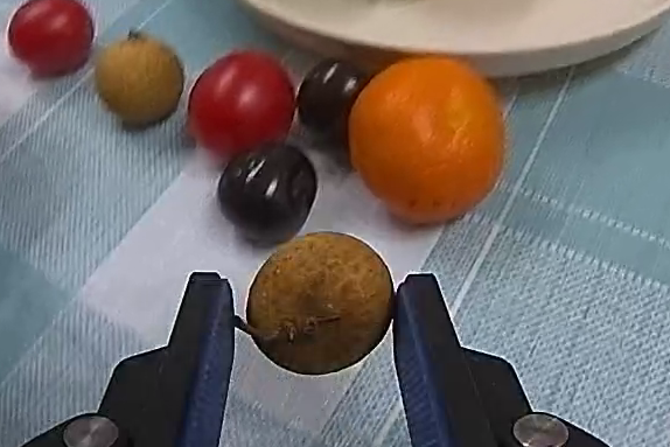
[request] Planning a pinch grasp: is the small brown fruit at pixel (320, 302) narrower than the 4cm finger gap? True or false?
[reply] True
